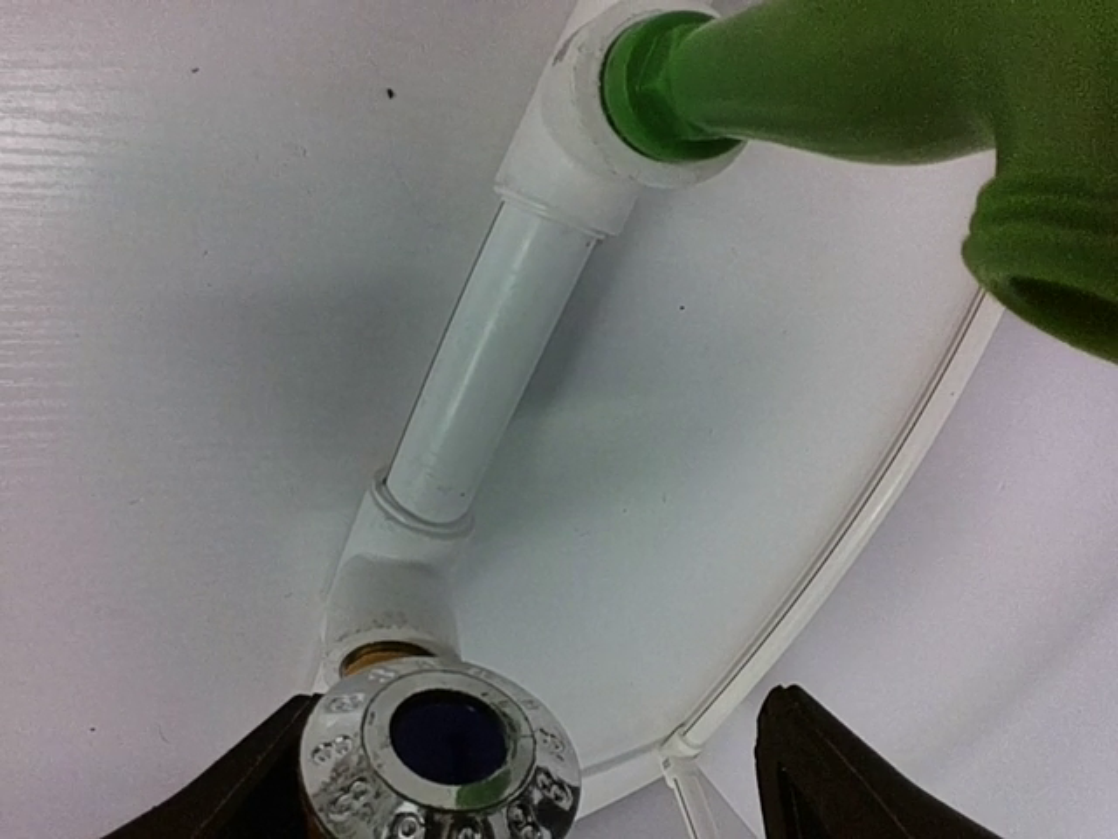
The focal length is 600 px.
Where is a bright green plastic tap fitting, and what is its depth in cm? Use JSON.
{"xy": [856, 79], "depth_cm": 4.7}
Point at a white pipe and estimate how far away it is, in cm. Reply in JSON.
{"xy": [530, 263], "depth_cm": 13.5}
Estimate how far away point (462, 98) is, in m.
0.130
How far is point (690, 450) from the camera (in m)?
0.265
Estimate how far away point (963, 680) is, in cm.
44.8
